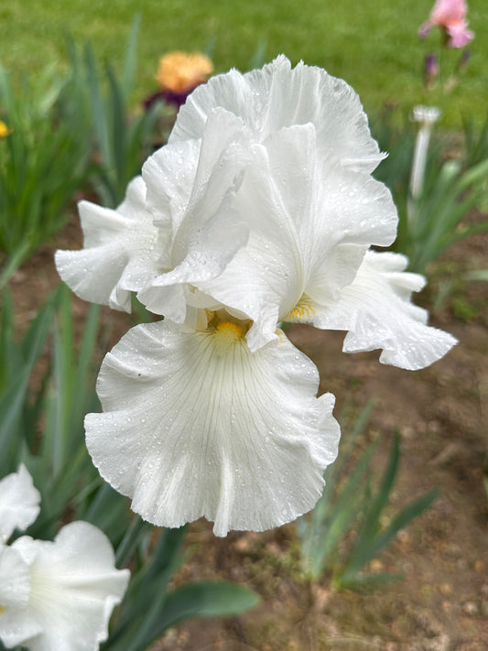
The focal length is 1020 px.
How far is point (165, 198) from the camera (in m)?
0.328
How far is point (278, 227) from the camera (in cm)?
32.3
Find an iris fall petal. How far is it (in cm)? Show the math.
Location: (211, 428)
Endpoints: (100, 396), (332, 459)
Apparent span = √((332 - 100)² + (459 - 396)²) = 240 px
Physical span ≈ 7.6 cm
Distance = focal length × physical span / apparent span = 1020 × 7.6 / 240 = 32.3 cm
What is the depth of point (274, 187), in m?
0.321
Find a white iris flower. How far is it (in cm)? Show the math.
Location: (233, 291)
Endpoints: (192, 518), (309, 68)
Apparent span = √((309 - 192)² + (518 - 68)²) = 465 px
Physical span ≈ 14.8 cm
Distance = focal length × physical span / apparent span = 1020 × 14.8 / 465 = 32.5 cm
